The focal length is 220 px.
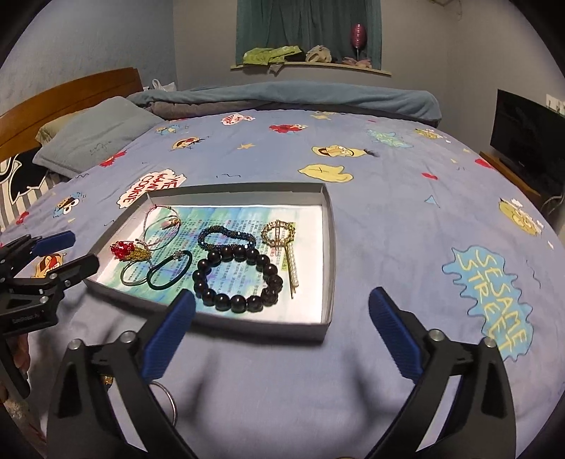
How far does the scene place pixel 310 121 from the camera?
733mm

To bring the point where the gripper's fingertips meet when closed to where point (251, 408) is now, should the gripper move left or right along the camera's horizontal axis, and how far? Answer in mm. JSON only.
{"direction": "left", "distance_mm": 20}

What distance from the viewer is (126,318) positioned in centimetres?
16.8

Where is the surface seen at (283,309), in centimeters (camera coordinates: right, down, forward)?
(0.3, 6.5, 17.6)

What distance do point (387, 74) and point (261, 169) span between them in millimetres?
2140

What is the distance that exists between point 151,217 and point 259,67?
2135mm

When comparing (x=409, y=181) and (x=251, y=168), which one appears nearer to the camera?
(x=409, y=181)

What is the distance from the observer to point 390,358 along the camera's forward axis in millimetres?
130

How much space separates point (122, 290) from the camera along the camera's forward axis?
0.642 feet

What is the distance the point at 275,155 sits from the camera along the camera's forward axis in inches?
18.51

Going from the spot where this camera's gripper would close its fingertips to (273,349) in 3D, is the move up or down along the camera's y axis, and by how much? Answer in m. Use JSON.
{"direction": "down", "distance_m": 0.052}

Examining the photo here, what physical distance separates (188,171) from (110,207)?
0.19m

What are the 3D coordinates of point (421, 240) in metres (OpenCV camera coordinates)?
(0.172, 0.011, 0.224)

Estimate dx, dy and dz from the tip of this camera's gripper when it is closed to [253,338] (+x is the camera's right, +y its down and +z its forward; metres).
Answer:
(-0.022, 0.047, 0.026)

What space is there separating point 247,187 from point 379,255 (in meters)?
0.19

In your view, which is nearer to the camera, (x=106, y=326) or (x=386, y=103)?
(x=106, y=326)

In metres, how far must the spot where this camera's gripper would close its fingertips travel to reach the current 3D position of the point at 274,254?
0.10

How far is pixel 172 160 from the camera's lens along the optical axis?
51.3 centimetres

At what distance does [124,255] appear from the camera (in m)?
0.23

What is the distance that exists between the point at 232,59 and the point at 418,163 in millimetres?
2171

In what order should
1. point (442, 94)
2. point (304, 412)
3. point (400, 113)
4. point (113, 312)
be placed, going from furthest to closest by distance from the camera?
point (442, 94), point (400, 113), point (113, 312), point (304, 412)

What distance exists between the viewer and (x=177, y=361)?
5.47 inches

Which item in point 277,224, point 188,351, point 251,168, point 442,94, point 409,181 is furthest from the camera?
point 442,94

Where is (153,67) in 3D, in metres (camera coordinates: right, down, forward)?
(-1.189, -1.540, 1.335)

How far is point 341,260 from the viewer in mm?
213

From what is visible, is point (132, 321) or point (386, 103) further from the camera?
point (386, 103)

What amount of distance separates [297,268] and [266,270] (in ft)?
0.10
